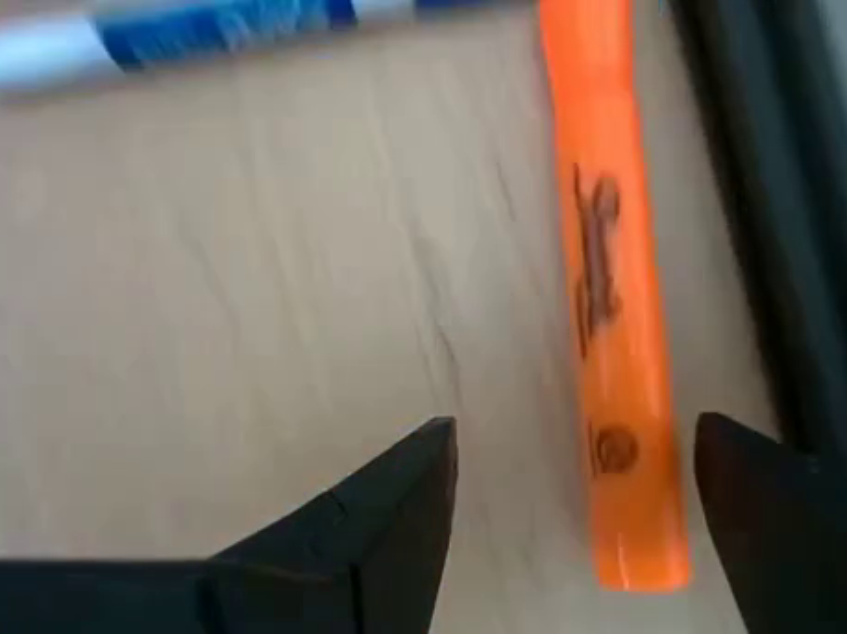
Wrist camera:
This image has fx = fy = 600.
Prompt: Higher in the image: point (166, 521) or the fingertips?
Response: The fingertips.

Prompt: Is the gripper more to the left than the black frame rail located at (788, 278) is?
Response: Yes.

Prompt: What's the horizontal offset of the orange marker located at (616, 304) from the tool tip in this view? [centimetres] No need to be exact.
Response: right: 1

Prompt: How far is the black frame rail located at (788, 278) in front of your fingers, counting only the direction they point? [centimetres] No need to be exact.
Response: 2

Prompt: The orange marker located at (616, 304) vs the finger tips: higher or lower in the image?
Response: Higher.

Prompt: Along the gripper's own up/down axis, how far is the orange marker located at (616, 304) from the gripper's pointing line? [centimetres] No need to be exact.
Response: up: 2

